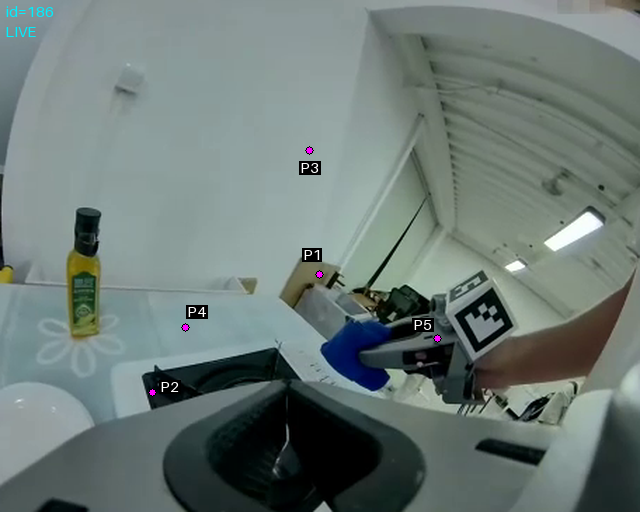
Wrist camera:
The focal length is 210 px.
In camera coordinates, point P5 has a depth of 22.7 cm.
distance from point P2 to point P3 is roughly 130.1 cm
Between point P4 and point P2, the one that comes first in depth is point P2.
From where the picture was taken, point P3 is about 119.8 cm away.
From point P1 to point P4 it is 156.9 cm.
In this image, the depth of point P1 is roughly 190.7 cm.
